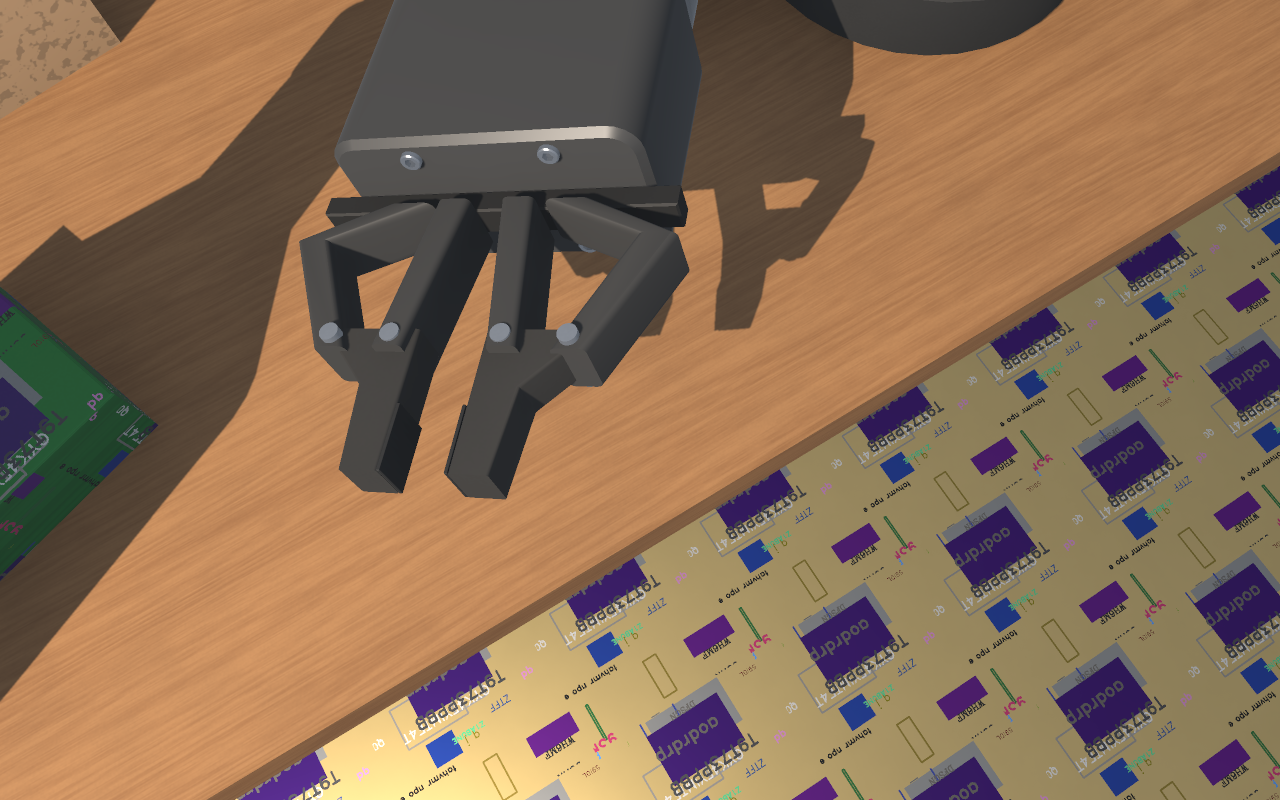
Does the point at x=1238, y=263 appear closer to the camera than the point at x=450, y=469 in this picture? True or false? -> False
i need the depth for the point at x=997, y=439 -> Around 51.7 inches
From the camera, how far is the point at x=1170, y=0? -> Around 14.8 inches
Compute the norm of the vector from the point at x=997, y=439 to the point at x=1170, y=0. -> Around 39.0 inches
